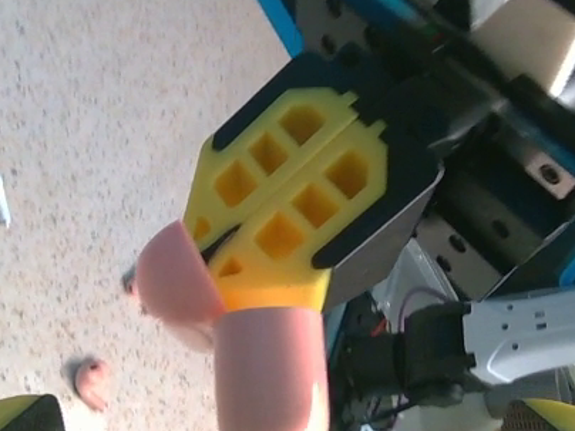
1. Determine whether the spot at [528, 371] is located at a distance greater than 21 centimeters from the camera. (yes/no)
yes
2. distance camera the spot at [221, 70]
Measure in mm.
about 541 millimeters
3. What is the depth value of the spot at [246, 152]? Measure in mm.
about 146 millimeters
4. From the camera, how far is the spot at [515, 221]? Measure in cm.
about 15.3 centimeters
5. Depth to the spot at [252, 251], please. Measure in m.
about 0.138 meters
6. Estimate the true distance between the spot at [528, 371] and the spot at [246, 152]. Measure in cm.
about 41.3 centimeters
